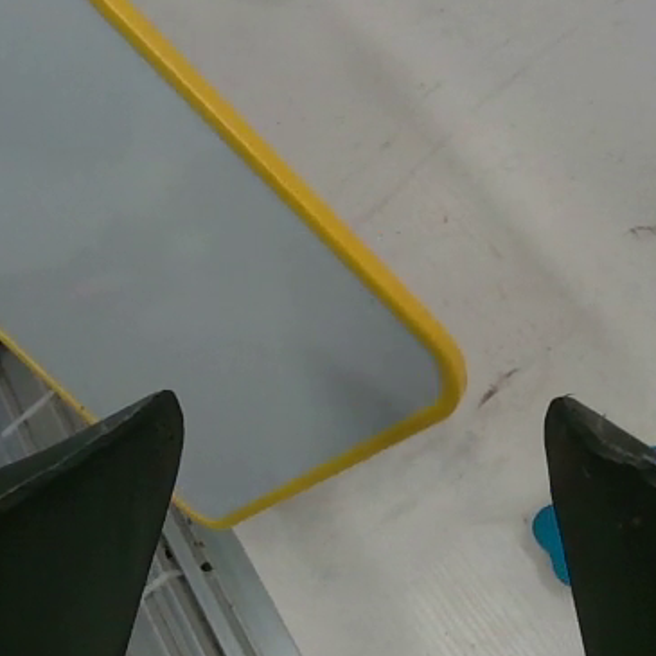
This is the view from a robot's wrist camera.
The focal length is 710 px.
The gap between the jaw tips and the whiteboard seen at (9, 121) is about 151 mm.
